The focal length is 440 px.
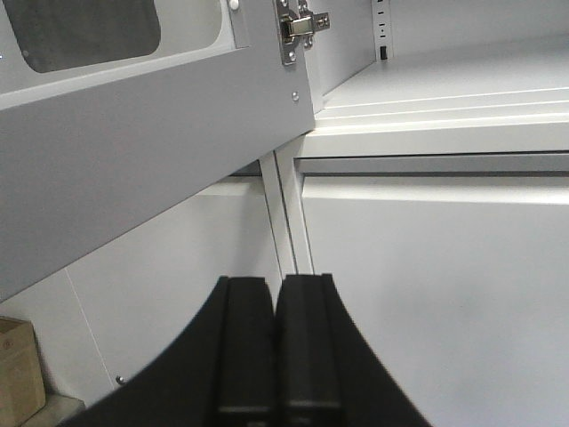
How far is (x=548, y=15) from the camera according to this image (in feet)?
2.241

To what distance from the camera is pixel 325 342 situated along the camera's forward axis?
0.297 ft

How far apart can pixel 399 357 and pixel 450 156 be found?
0.241 meters

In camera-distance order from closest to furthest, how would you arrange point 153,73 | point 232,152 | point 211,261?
point 153,73 → point 232,152 → point 211,261

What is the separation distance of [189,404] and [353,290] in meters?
0.442

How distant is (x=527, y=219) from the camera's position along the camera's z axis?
37.5 centimetres

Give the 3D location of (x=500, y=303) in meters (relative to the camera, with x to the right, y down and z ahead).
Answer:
(0.212, 0.103, 0.414)

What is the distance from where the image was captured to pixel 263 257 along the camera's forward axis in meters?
0.536

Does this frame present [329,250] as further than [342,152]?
Yes

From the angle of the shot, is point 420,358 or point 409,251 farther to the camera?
point 420,358

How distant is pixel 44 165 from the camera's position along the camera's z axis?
0.761ft

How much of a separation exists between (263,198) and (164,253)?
0.203m

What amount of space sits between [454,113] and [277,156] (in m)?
0.177

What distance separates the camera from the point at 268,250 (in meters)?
0.529

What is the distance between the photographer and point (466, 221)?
400 mm

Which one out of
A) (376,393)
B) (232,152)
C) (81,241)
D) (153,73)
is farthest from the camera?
(232,152)

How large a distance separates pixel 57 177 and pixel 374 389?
8.43 inches

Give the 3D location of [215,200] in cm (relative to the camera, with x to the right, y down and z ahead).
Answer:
(-7.1, 0.8, 53.8)

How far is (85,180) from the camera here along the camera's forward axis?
9.89 inches

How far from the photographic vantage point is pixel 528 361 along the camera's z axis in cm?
42.2

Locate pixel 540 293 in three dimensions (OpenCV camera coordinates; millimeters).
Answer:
(237, 88, 393)

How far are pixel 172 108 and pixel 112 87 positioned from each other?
1.80 inches

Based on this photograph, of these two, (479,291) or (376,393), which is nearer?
(376,393)
